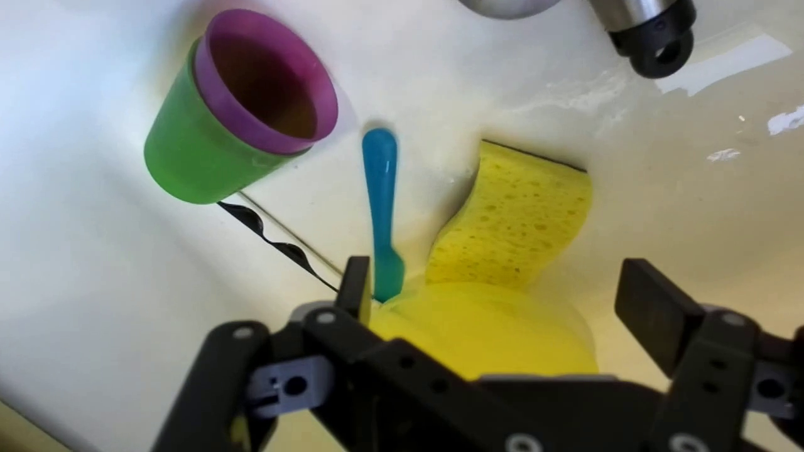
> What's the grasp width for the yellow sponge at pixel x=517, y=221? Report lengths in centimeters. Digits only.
6.8
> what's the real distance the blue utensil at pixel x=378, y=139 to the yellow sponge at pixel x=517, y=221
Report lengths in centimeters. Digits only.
10.1
